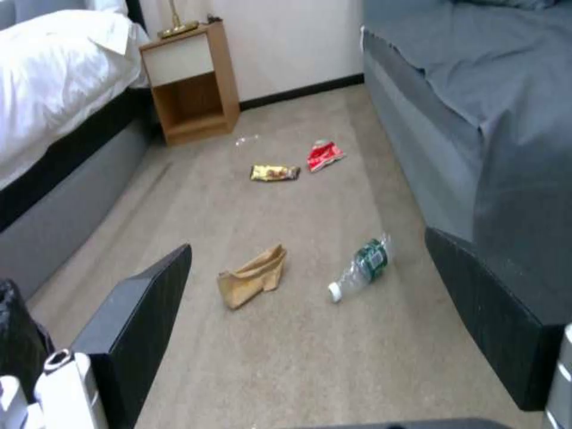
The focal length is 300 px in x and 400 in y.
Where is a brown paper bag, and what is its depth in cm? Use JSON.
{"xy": [241, 285], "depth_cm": 73.7}
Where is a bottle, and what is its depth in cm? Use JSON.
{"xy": [372, 258], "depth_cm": 67.0}
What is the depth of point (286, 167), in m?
1.204
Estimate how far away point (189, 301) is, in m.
0.786
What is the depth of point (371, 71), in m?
1.313
